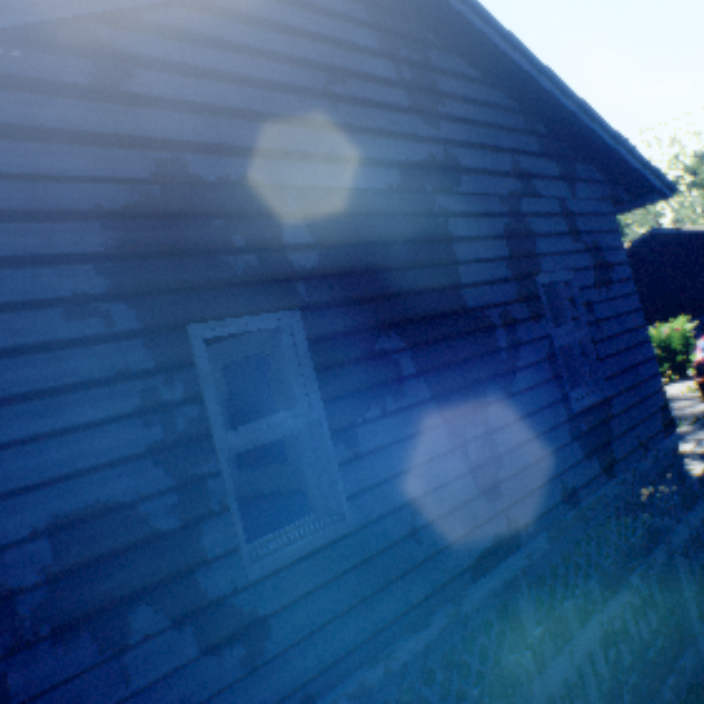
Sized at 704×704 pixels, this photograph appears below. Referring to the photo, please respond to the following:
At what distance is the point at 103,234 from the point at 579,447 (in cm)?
596

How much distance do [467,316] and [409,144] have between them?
173 cm

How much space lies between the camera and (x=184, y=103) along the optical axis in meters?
5.39

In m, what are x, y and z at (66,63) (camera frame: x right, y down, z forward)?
(-1.70, -1.74, 4.74)

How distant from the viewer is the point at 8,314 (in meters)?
4.17

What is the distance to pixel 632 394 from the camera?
10.3m

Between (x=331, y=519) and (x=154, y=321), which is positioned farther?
(x=331, y=519)

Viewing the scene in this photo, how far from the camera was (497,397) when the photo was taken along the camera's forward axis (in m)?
7.71

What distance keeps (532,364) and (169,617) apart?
501cm

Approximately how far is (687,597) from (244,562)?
11.9 ft

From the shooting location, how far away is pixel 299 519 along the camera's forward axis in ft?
42.2

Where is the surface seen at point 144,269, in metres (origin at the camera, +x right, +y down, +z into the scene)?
(-1.25, -0.52, 4.87)

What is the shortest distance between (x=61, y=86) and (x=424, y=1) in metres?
4.41

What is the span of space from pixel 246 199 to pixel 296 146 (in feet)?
2.69

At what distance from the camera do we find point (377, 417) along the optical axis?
626 centimetres

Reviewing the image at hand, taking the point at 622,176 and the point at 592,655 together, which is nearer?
the point at 592,655

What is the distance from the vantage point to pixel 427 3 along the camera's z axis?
7.81m

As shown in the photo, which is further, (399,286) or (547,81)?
(547,81)

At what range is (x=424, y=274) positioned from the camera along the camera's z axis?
23.6ft

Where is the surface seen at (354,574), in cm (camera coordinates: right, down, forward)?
(3, 153, 571)

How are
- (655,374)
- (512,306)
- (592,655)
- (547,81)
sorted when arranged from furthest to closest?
(655,374)
(547,81)
(512,306)
(592,655)

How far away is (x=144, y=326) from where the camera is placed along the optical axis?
188 inches

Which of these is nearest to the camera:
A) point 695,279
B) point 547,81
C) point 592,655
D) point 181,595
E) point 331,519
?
point 181,595
